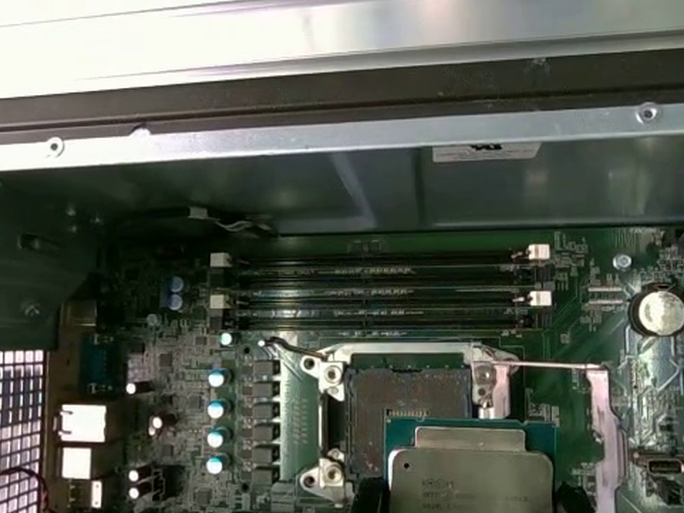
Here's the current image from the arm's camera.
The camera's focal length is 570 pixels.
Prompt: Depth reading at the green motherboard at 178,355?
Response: 28.4 centimeters.

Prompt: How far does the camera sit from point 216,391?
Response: About 27.8 centimeters.

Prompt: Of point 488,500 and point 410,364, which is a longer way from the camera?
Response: Point 410,364 lies farther out.

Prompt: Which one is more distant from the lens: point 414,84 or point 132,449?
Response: That would be point 132,449.

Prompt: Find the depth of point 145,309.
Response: About 29.0 centimeters from the camera.

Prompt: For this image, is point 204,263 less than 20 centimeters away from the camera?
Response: no

